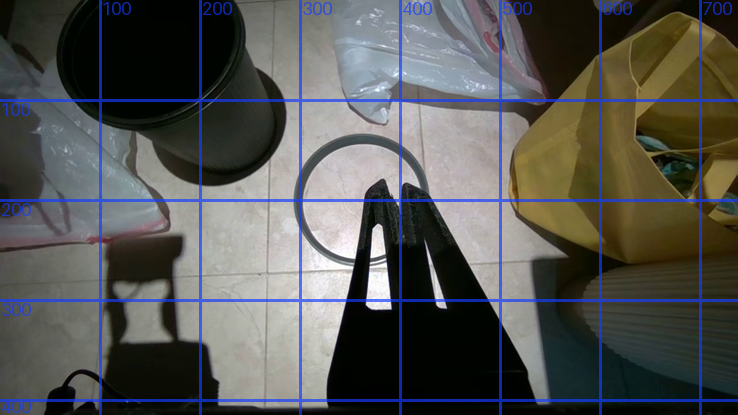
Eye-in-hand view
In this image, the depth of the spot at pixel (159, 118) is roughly 467 mm.
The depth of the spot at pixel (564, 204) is 587 mm.
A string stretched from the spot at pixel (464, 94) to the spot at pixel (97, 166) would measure 677 mm.
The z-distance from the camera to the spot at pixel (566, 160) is 559 mm.
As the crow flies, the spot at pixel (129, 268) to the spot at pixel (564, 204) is 784 mm.
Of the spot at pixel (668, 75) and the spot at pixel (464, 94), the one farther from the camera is the spot at pixel (464, 94).
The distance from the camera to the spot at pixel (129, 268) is 698 mm.
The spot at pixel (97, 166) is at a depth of 650 mm.
